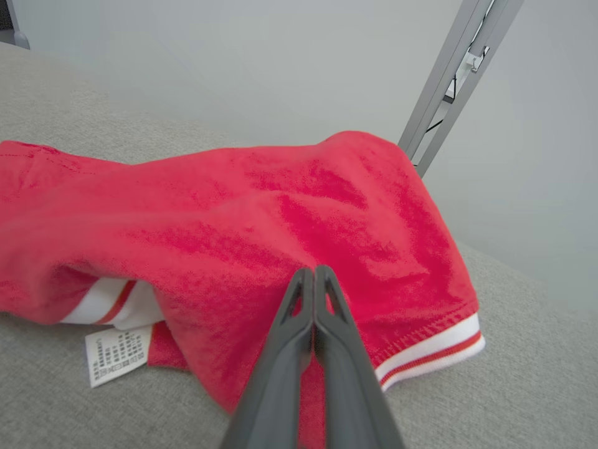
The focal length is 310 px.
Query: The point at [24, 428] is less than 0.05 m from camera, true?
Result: No.
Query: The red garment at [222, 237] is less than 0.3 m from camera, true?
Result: Yes.
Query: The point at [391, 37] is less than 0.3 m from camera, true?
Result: No.
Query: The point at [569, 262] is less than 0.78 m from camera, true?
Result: Yes.
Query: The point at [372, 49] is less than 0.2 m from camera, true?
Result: No.
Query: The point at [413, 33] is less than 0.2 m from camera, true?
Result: No.
